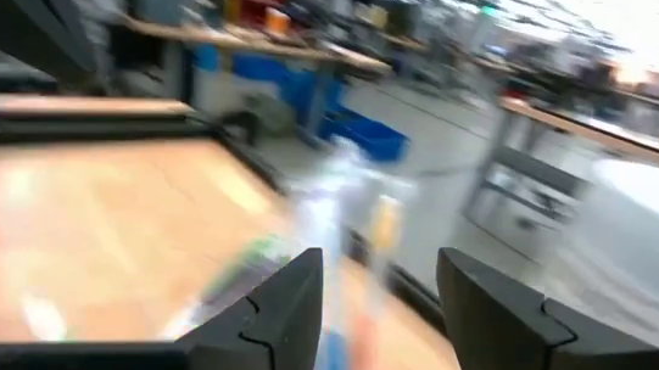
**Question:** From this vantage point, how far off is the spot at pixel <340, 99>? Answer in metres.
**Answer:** The camera is 3.46 m from the spot at pixel <340, 99>.

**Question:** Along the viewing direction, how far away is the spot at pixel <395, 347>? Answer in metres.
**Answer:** It's about 0.34 m away.

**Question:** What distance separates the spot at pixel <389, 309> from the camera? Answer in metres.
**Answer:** Looks like 0.38 m.

